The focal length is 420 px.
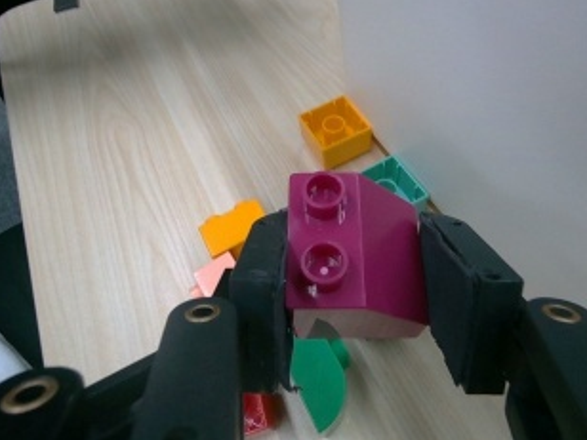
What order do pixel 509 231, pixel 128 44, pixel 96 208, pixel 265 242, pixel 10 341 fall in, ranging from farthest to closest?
1. pixel 128 44
2. pixel 10 341
3. pixel 96 208
4. pixel 509 231
5. pixel 265 242

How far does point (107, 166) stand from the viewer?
0.273 metres

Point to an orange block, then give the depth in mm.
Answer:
[334, 128], 244 mm

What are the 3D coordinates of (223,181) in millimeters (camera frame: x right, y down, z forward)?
(-42, -23, 253)

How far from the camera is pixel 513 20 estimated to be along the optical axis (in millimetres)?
105

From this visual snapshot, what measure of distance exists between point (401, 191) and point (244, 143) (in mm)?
106

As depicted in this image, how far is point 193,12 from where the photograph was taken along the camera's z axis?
0.350 meters

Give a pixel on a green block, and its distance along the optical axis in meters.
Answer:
(397, 180), 0.219 meters

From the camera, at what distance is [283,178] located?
0.249m

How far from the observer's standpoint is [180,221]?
0.243 m

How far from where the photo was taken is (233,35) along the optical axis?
32.7cm

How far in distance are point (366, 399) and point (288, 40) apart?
0.257 meters

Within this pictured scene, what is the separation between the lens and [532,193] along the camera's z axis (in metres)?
0.136

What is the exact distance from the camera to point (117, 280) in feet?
0.752

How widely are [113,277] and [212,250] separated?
0.236ft

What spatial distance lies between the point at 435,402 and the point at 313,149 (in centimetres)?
14.7

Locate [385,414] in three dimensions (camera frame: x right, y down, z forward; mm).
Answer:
(40, 84, 176)

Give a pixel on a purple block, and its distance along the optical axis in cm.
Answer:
(355, 250), 8.3 cm

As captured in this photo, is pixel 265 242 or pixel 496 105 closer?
pixel 265 242
